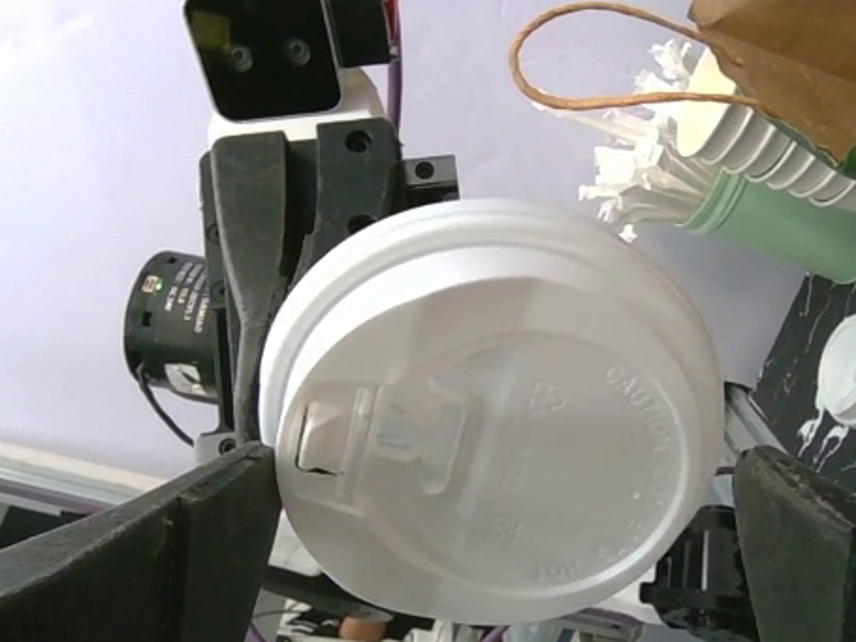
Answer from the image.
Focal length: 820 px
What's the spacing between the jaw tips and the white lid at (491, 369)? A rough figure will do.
2 centimetres
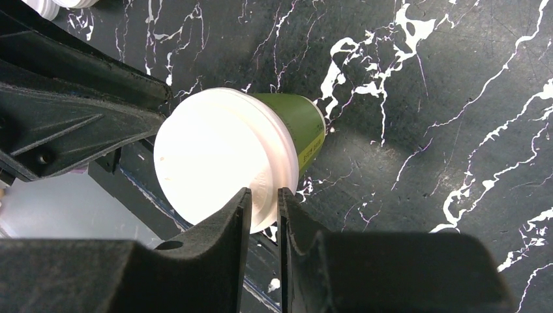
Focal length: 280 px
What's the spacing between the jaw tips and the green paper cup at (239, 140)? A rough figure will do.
3 centimetres
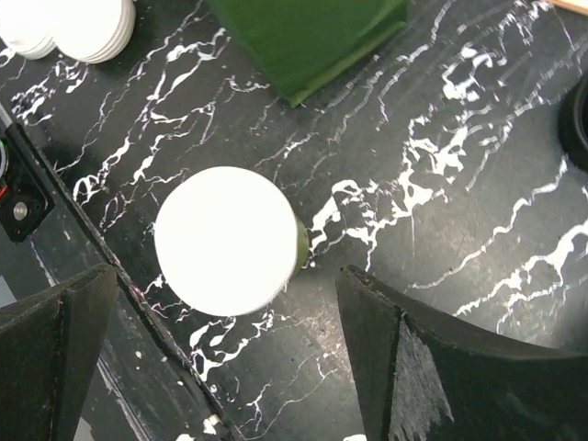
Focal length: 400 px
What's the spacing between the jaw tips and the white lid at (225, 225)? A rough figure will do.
8 centimetres
